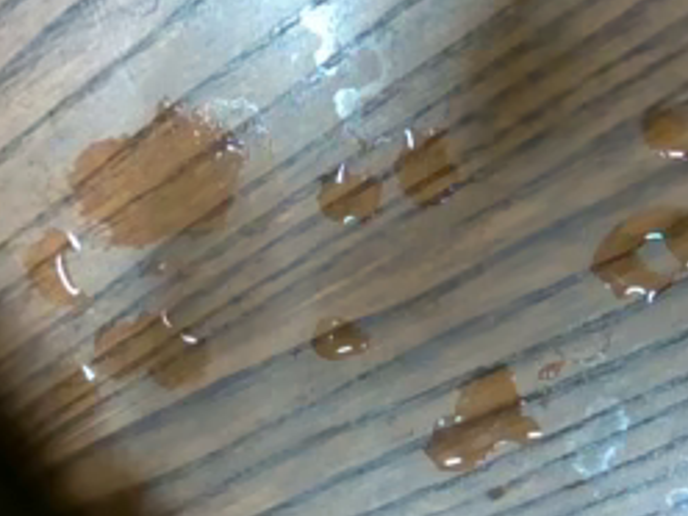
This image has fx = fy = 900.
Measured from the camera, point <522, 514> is 17 cm away.
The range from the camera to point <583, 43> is 14 cm.
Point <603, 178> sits 15 cm from the camera.
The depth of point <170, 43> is 15 cm.
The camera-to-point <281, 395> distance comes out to 16 cm.
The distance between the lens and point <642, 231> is 15 cm.
